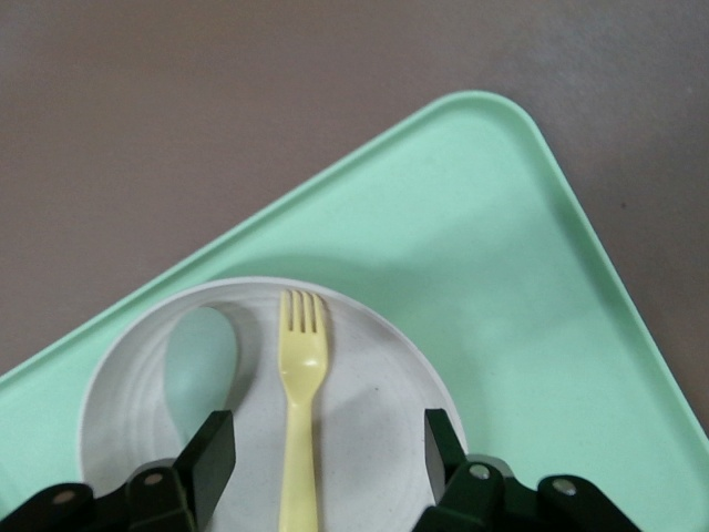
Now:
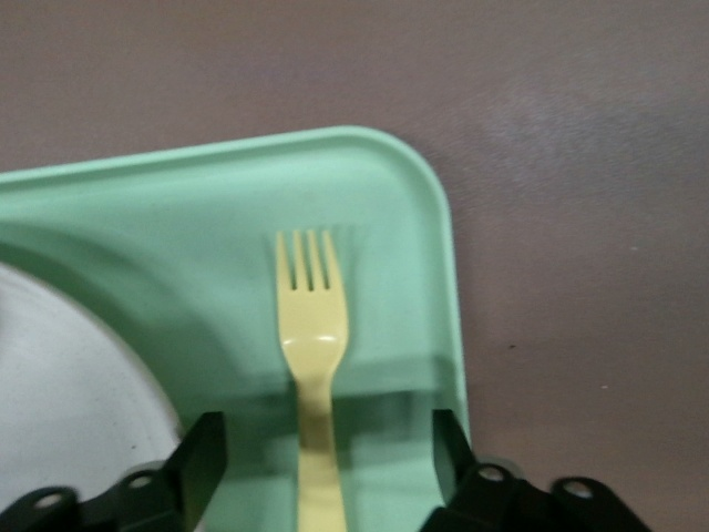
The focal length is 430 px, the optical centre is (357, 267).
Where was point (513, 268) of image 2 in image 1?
[598, 147]
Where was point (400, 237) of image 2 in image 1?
[505, 160]
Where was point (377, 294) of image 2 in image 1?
[505, 207]
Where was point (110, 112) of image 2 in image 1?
[277, 163]
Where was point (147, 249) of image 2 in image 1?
[334, 243]
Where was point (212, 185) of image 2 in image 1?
[361, 181]
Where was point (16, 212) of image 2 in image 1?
[241, 254]
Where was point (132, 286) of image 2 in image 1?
[333, 273]
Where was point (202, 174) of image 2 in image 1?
[352, 176]
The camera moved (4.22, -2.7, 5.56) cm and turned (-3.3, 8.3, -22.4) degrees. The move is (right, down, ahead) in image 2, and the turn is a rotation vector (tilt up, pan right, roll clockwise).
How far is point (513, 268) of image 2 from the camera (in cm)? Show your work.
Same point in image 1: (598, 147)
Lens distortion: small
With the camera's turn undone = (598, 147) rotated by (3.3, -8.3, 22.4) degrees = (555, 214)
Disparity in y = 214 - 268 = -54 px
Pixels from centre = 214 - 267 = -53 px
Depth = (focal length * move down - pixels from centre * move ahead) / disparity = (430 * (-2.7) - (-53) * 5.56) / (-54) = (-1161 - (-294.68)) / (-54) = -866.32 / (-54) = 16.0 cm
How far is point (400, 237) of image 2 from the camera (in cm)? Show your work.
Same point in image 1: (505, 160)
Lens distortion: small
With the camera's turn undone = (505, 160) rotated by (3.3, -8.3, 22.4) degrees = (474, 190)
Disparity in x = 474 - 400 = 74 px
Pixels from centre = 474 - 357 = 117 px
Depth = (focal length * move right - pixels from centre * move ahead) / disparity = (430 * 4.22 - 117 * 5.56) / 74 = (1814.6 - 650.52) / 74 = 1164.08 / 74 = 15.7 cm
